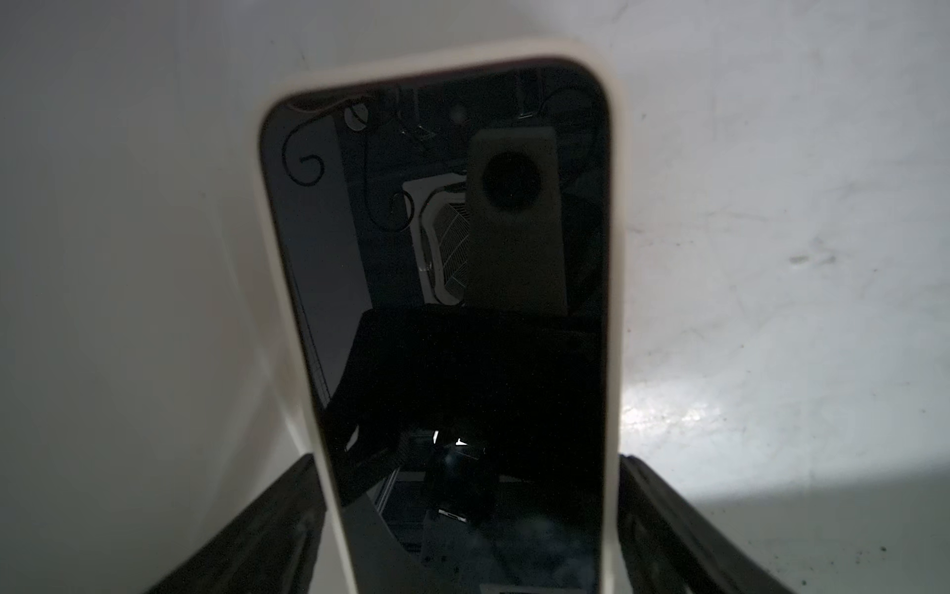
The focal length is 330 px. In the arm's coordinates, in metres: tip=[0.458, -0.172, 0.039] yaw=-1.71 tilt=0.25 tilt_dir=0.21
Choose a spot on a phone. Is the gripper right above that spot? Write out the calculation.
Phone: pixel (450, 431)
Going straight down, the gripper lands at: (472, 449)
Offset right in the image ≈ -0.008 m
Offset up in the image ≈ 0.005 m
Image right, in the arm's axes = (cos(yaw), sin(yaw)) = (cos(-1.71), sin(-1.71)) = (-0.139, -0.990)
Image up, in the arm's axes = (-sin(yaw), cos(yaw)) = (0.990, -0.139)
Move = offset right × image right + offset up × image up = -0.008 × (-0.139, -0.990) + 0.005 × (0.990, -0.139) = (0.006, 0.007) m
New position = tip + move = (0.458, -0.172) + (0.006, 0.007) = (0.464, -0.165) m
Length of the move = √(0.006² + 0.007²) = 0.009 m
Lined up (within 0.02 m)? 0.009 < 0.02, so yes
